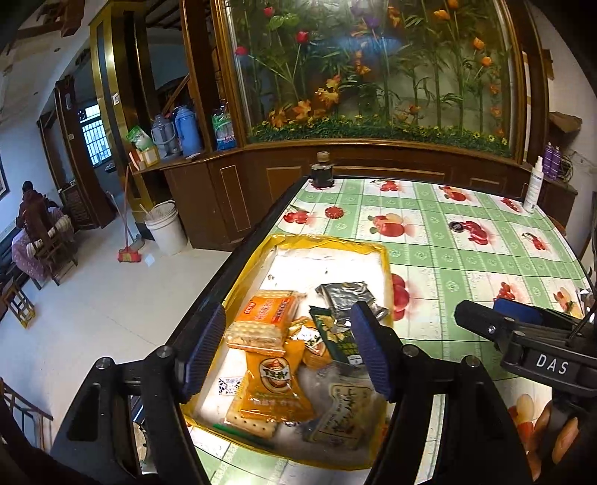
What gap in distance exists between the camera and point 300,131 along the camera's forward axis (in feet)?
4.009

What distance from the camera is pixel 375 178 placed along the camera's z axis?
0.607 m

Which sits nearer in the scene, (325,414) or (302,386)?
(325,414)

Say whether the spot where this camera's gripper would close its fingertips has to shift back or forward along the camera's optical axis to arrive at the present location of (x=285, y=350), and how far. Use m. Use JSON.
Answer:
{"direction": "forward", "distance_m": 0.076}

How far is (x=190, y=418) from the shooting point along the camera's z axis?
0.513 feet

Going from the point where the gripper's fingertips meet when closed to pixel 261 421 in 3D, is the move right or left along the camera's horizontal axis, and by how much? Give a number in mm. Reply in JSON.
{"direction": "left", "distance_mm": 24}

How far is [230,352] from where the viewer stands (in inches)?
9.96

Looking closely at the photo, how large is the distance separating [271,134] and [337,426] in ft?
4.645

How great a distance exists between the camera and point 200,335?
0.083 meters

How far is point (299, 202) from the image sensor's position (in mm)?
549

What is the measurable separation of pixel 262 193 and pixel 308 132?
514mm

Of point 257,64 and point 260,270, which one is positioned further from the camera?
point 257,64

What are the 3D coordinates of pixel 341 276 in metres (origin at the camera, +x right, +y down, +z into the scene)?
(0.080, 0.047, 0.332)

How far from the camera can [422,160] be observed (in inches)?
41.31

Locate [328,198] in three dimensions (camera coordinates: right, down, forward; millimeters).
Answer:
(100, -113, 551)

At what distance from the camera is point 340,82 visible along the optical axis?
3.249 ft

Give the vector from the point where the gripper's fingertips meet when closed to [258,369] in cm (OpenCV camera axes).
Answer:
(-2.8, 8.3, 6.3)

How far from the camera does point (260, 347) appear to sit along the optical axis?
20.4 centimetres

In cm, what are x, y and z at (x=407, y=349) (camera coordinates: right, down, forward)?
(4.7, 4.1, 7.4)

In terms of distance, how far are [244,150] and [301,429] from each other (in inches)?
55.56

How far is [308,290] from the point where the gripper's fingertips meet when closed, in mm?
195

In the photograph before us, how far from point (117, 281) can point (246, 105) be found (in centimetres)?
174.3

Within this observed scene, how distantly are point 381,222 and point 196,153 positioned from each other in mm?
1389

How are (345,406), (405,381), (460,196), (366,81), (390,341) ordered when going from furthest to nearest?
(366,81)
(460,196)
(345,406)
(390,341)
(405,381)

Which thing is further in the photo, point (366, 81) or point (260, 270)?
point (366, 81)

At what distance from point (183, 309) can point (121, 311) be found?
57.0cm

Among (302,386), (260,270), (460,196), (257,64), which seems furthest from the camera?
(257,64)
